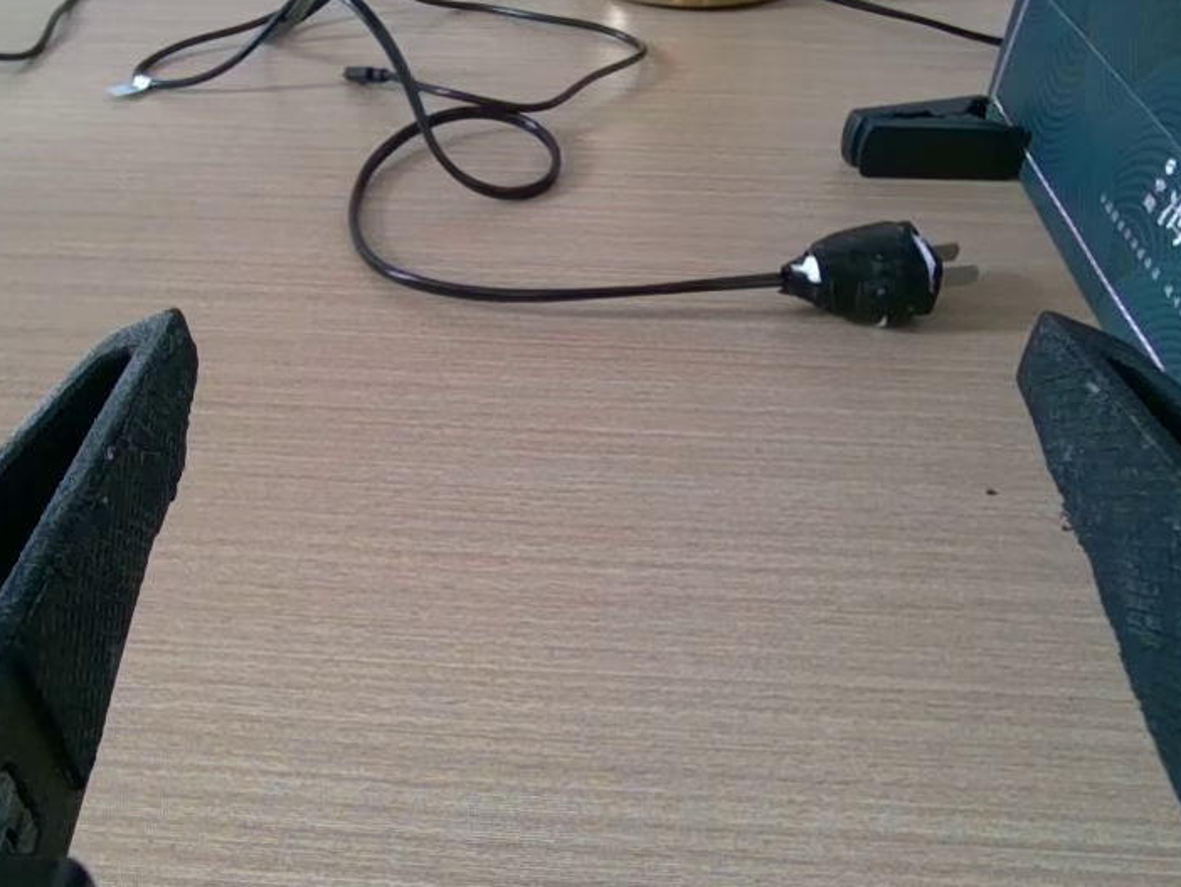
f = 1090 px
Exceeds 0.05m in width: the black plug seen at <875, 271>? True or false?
False.
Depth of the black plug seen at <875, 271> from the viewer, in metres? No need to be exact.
That's 0.30m.
